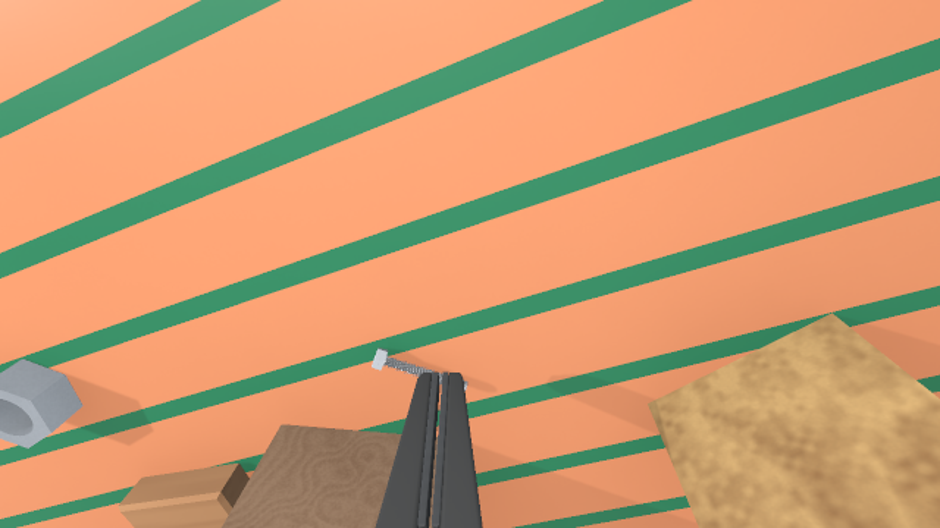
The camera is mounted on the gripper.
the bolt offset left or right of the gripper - Left 1 cm.
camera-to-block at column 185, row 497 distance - 12 cm.
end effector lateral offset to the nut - Left 10 cm.
